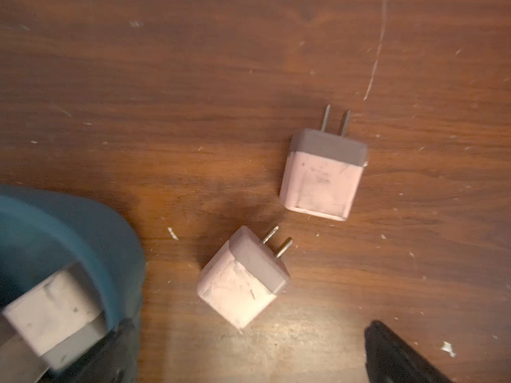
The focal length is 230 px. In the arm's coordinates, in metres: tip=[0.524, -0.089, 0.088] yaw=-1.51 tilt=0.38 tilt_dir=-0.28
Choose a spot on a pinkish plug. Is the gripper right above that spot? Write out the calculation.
Pinkish plug: at (244, 277)
Where the gripper would land: (239, 271)
Offset right in the image ≈ 0.003 m
Offset up in the image ≈ -0.003 m
Image right, in the arm's axes = (cos(yaw), sin(yaw)) = (cos(-1.51), sin(-1.51)) = (0.061, -0.998)
Image up, in the arm's axes = (-sin(yaw), cos(yaw)) = (0.998, 0.061)
Move = offset right * image right + offset up * image up = 0.003 * (0.061, -0.998) + (-0.003) * (0.998, 0.061) = (-0.003, -0.003) m
Target = tip + move = (0.524, -0.089) + (-0.003, -0.003) = (0.521, -0.092) m
Length of the move = sqrt((-0.003)^2 + (-0.003)^2) = 0.004 m
Lined up (within 0.02 m)? 0.004 < 0.02, so yes
